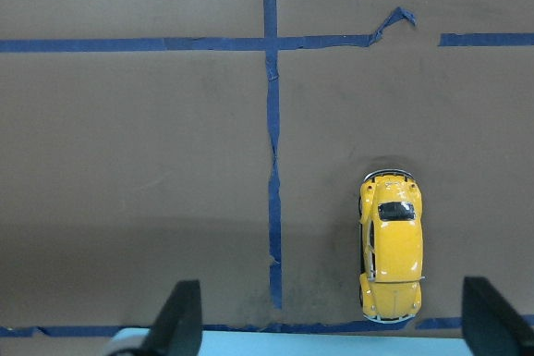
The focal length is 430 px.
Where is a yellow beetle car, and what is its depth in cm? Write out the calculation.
Pixel: (391, 205)
Opposite edges: (390, 169), (391, 322)
Apparent span = sqrt((391 - 390)^2 + (322 - 169)^2) = 153 px
Actual span ≈ 12.1 cm
Depth = focal length * actual span / apparent span = 430 * 12.1 / 153 = 34.0 cm
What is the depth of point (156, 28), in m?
0.34
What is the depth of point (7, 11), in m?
0.34
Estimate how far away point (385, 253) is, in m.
0.31
